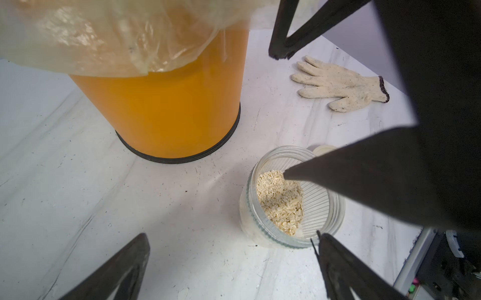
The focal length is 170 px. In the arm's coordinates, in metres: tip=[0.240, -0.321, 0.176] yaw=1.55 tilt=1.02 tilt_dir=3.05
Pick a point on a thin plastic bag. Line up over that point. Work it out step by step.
Thin plastic bag: pixel (89, 38)
Where the gripper would land: (225, 250)
Error right in the picture ~ -0.076 m
Error up in the picture ~ 0.077 m
Picture right, in the arm's axes = (cos(yaw), sin(yaw)) = (cos(1.55), sin(1.55)) = (0.021, 1.000)
Picture up, in the arm's axes = (-sin(yaw), cos(yaw)) = (-1.000, 0.021)
Move = error right * picture right + error up * picture up = -0.076 * (0.021, 1.000) + 0.077 * (-1.000, 0.021) = (-0.079, -0.074) m
Target = tip + move = (0.240, -0.321) + (-0.079, -0.074) = (0.161, -0.395) m
Length of the move = sqrt((-0.079)**2 + (-0.074)**2) = 0.108 m
Already lined up (within 0.02 m)? 0.108 >= 0.02, so no
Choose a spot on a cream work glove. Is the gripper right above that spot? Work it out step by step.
Cream work glove: pixel (338, 81)
Where the gripper would land: (225, 250)
Error right in the picture ~ 0.254 m
Error up in the picture ~ 0.322 m
Picture right, in the arm's axes = (cos(yaw), sin(yaw)) = (cos(1.55), sin(1.55)) = (0.021, 1.000)
Picture up, in the arm's axes = (-sin(yaw), cos(yaw)) = (-1.000, 0.021)
Move = error right * picture right + error up * picture up = 0.254 * (0.021, 1.000) + 0.322 * (-1.000, 0.021) = (-0.317, 0.261) m
Target = tip + move = (0.240, -0.321) + (-0.317, 0.261) = (-0.077, -0.060) m
Length of the move = sqrt((-0.317)**2 + 0.261**2) = 0.411 m
Lined up (within 0.02 m)? 0.411 >= 0.02, so no
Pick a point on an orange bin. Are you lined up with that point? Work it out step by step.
Orange bin: pixel (172, 113)
Where the gripper would land: (225, 250)
Error right in the picture ~ -0.064 m
Error up in the picture ~ 0.118 m
Picture right, in the arm's axes = (cos(yaw), sin(yaw)) = (cos(1.55), sin(1.55)) = (0.021, 1.000)
Picture up, in the arm's axes = (-sin(yaw), cos(yaw)) = (-1.000, 0.021)
Move = error right * picture right + error up * picture up = -0.064 * (0.021, 1.000) + 0.118 * (-1.000, 0.021) = (-0.119, -0.062) m
Target = tip + move = (0.240, -0.321) + (-0.119, -0.062) = (0.121, -0.383) m
Length of the move = sqrt((-0.119)**2 + (-0.062)**2) = 0.134 m
Lined up (within 0.02 m)? 0.134 >= 0.02, so no
